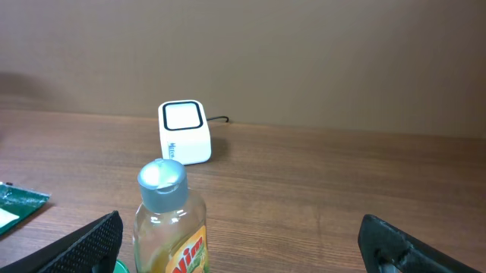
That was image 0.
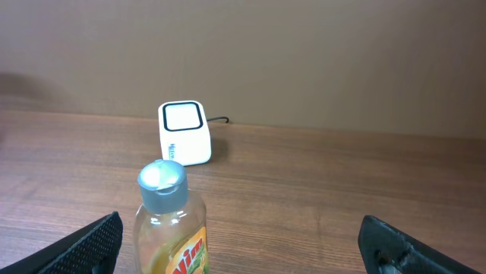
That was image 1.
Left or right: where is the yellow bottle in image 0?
left

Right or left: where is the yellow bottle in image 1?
left

